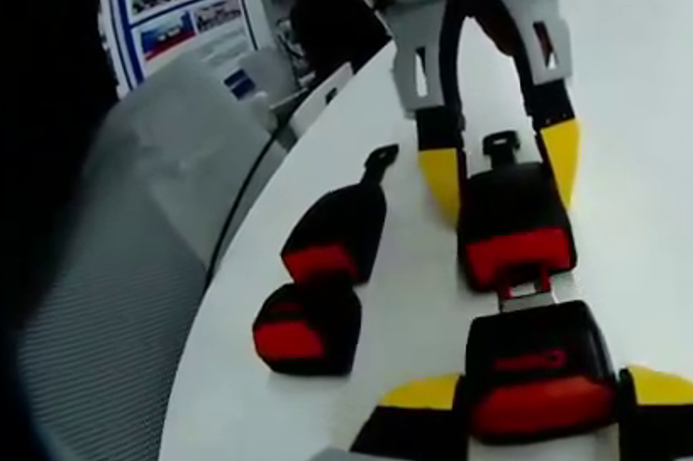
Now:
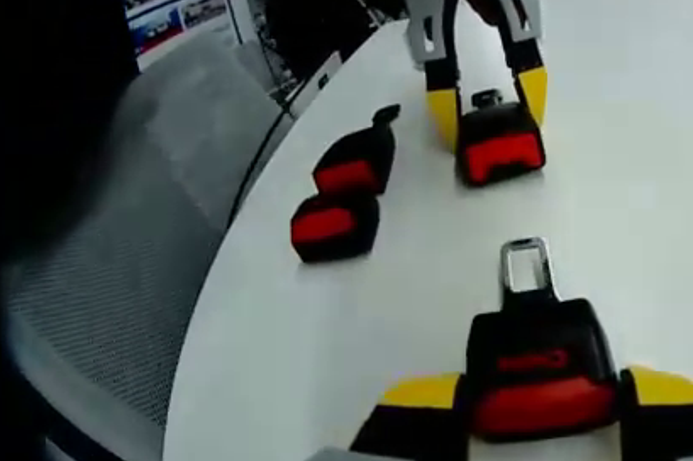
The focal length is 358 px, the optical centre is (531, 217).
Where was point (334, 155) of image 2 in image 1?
[307, 230]
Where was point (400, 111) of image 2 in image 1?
[398, 154]
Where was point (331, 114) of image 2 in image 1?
[324, 148]
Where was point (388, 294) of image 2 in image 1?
hidden
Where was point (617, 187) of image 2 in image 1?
[669, 298]
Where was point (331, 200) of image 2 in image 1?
[298, 306]
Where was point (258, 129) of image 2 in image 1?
[242, 163]
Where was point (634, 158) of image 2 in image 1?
[689, 249]
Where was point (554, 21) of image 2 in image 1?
[580, 38]
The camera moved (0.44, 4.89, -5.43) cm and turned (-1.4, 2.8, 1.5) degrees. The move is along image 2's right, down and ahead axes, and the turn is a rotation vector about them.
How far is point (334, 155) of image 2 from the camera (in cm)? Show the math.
Match in image 1: (307, 230)
Lens distortion: too large to triangulate
Estimated depth ≈ 21.7 cm
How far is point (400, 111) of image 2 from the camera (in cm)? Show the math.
Match in image 1: (398, 154)
Lens distortion: too large to triangulate
Estimated depth ≈ 33.2 cm
